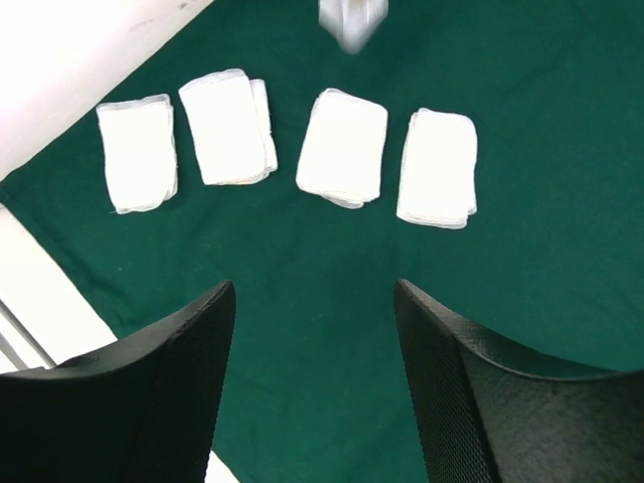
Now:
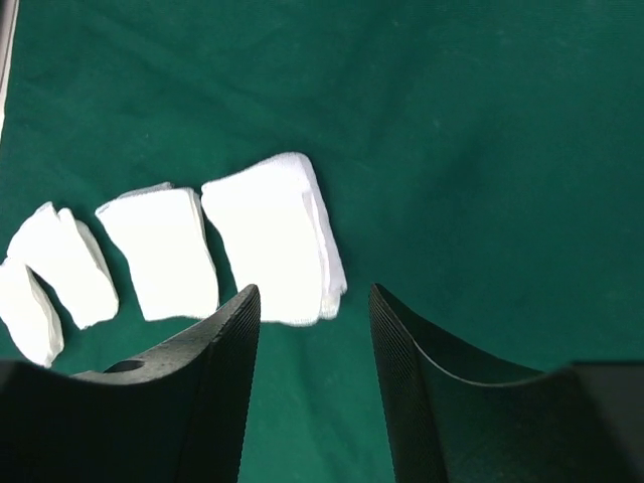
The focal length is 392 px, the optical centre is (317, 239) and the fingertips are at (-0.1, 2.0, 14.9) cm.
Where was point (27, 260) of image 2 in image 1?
[190, 107]
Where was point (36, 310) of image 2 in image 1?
[168, 154]
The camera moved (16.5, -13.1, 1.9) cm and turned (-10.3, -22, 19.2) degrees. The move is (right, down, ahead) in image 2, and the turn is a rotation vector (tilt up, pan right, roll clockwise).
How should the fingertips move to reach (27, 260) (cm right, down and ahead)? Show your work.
Same point in image 1: (190, 107)
Lens distortion: small
With the camera's turn undone = (190, 107) rotated by (10.3, 22, -19.2) degrees = (291, 62)
Disparity in x = 291 - 27 = 264 px
Pixels from centre = 291 - 317 = -26 px
Depth = (focal length × move right - pixels from centre × move ahead) / disparity = (392 × 16.5 - (-26) × 1.9) / 264 = (6468 - (-49.4)) / 264 = 6517.4 / 264 = 24.7 cm
Right of the camera ≈ -18.6 cm
Down from the camera ≈ 1.3 cm
Offset = (right, down, depth) - fingertips = (-18.6, 1.3, 24.7) - (-0.1, 2.0, 14.9) = (-18.5, -0.7, 9.8) cm
Would closing now pinch that exact spot? no
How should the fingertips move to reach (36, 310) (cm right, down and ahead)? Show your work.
Same point in image 1: (168, 154)
Lens distortion: small
With the camera's turn undone = (168, 154) rotated by (10.3, 22, -19.2) degrees = (290, 116)
Disparity in x = 290 - 36 = 254 px
Pixels from centre = 290 - 317 = -27 px
Depth = (focal length × move right - pixels from centre × move ahead) / disparity = (392 × 16.5 - (-27) × 1.9) / 254 = (6468 - (-51.3)) / 254 = 6519.3 / 254 = 25.7 cm
Right of the camera ≈ -18.7 cm
Down from the camera ≈ 4.7 cm
Offset = (right, down, depth) - fingertips = (-18.7, 4.7, 25.7) - (-0.1, 2.0, 14.9) = (-18.6, 2.7, 10.8) cm
Would closing now pinch that exact spot? no
